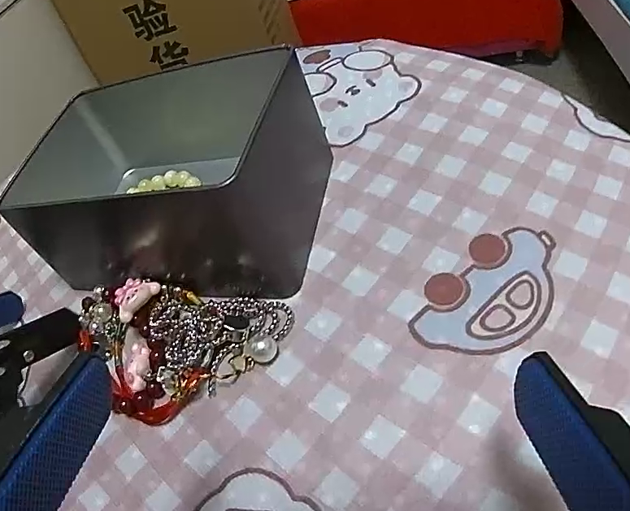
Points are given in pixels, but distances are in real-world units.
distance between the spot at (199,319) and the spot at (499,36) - 138.7 cm
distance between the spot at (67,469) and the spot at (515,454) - 13.3 cm
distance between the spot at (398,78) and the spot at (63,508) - 28.6 cm
